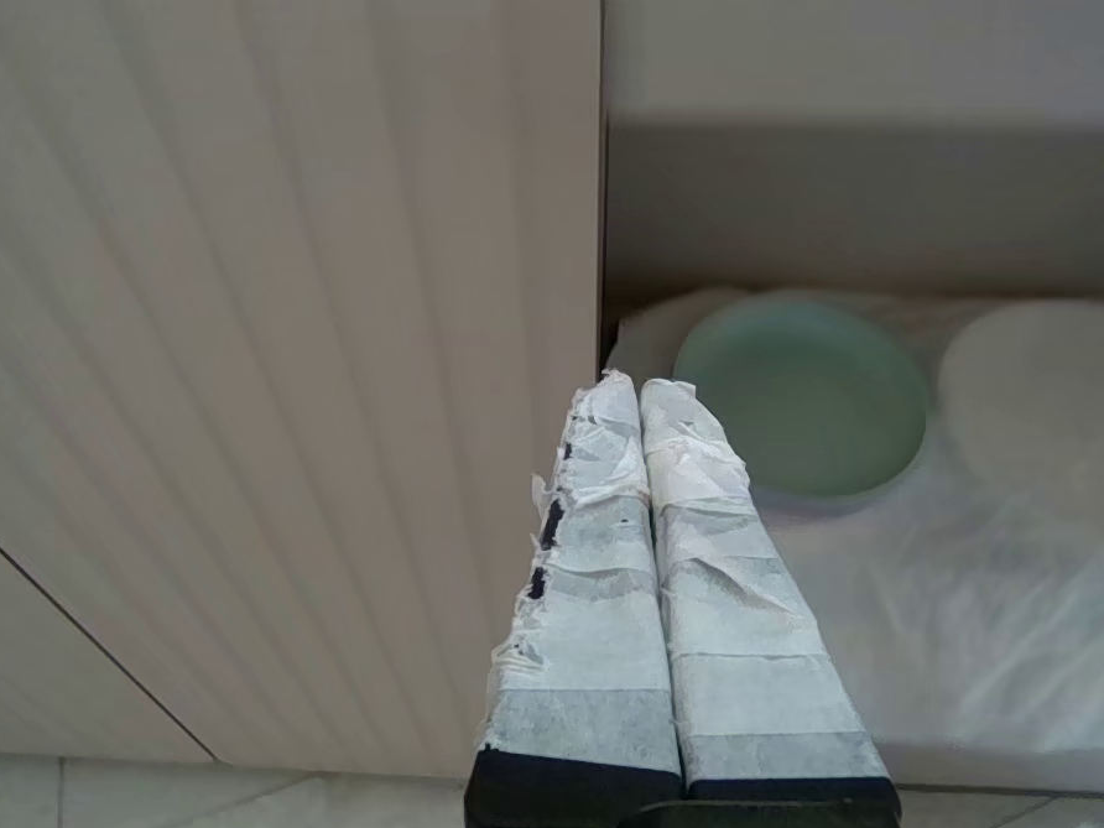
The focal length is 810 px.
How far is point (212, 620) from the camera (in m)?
0.593
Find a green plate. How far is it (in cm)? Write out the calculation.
Pixel: (808, 381)
Opposite edges: (746, 301), (880, 487)
Size in the image = √((880 - 746)² + (487 - 301)²) = 229 px
Real size ≈ 18.8 cm
Depth = focal length · real size / size in the image = 810 · 18.8 / 229 = 66.5 cm
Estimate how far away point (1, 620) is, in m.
0.612
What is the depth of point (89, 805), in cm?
91.1
